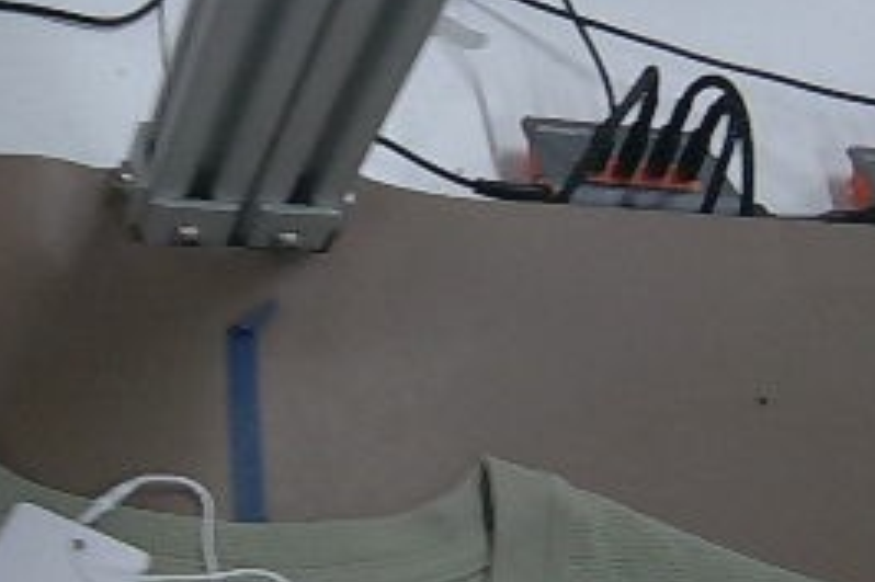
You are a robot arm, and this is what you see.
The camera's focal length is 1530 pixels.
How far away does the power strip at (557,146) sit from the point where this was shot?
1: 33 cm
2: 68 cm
2
